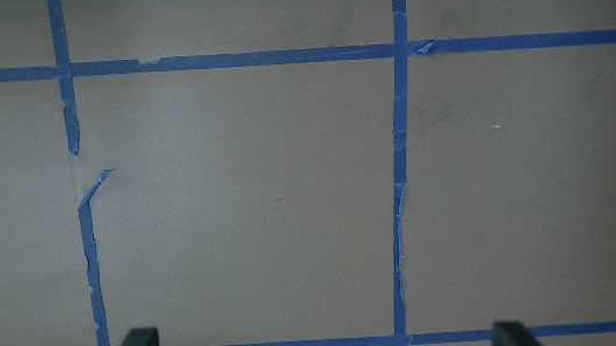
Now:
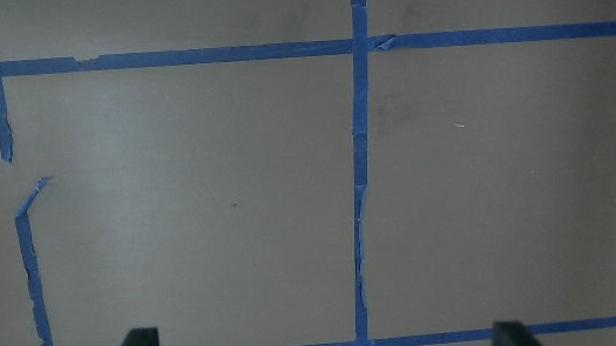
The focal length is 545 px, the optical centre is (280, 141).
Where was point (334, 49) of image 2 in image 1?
[376, 53]
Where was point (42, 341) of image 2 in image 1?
[98, 327]
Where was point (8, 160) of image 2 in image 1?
[75, 153]
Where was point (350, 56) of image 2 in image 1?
[391, 60]
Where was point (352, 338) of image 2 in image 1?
[390, 332]
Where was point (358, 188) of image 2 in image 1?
[397, 185]
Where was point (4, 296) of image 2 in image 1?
[65, 282]
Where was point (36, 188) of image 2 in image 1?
[99, 180]
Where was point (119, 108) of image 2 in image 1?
[176, 106]
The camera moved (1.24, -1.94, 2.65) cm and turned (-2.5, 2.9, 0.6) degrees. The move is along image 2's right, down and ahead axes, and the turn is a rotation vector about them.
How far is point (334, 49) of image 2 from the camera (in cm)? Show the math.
Same point in image 1: (376, 53)
Lens distortion: small
Corrected for the turn = (376, 53) rotated by (2.5, -2.9, -0.6) degrees = (347, 28)
Parallax in y = 28 − 49 = -21 px
Pixels from centre = 28 − 141 = -113 px
Depth = (focal length × move down − pixels from centre × move ahead) ÷ parallax = (545 × (-1.94) − (-113) × 2.65) ÷ (-21) = (-1057.3 − (-299.45)) ÷ (-21) = -757.85 ÷ (-21) = 36.1 cm
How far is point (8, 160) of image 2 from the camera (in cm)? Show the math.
Same point in image 1: (75, 153)
Lens distortion: small
Corrected for the turn = (75, 153) rotated by (2.5, -2.9, -0.6) degrees = (43, 132)
Parallax in x = 43 − 8 = 35 px
Pixels from centre = 43 − 280 = -237 px
Depth = (focal length × move right − pixels from centre × move ahead) ÷ parallax = (545 × 1.24 − (-237) × 2.65) ÷ 35 = (675.8 − (-628.05)) ÷ 35 = 1303.85 ÷ 35 = 37.3 cm
